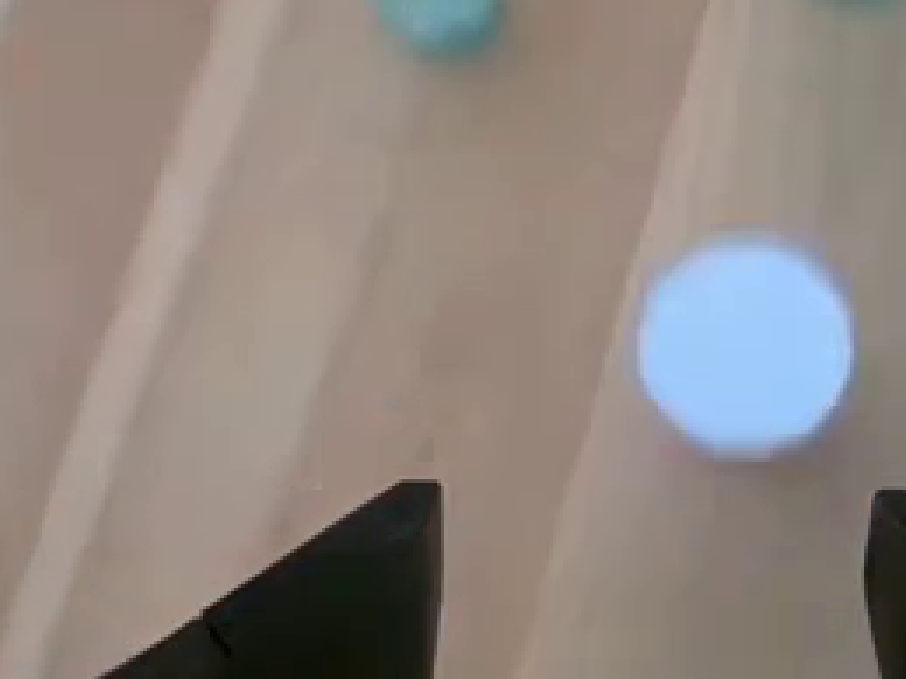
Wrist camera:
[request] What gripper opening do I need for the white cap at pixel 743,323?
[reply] 1.2 inches
